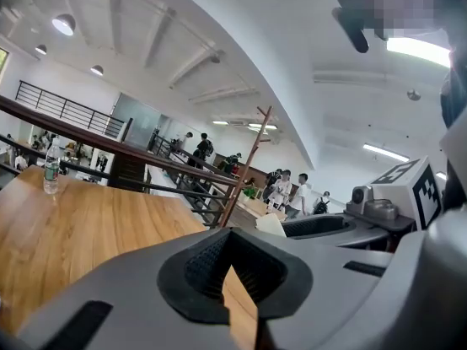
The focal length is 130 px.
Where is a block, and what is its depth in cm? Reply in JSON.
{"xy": [271, 223], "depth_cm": 11.1}
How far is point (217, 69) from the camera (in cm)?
311.1
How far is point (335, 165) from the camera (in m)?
3.448
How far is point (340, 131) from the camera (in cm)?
297.6
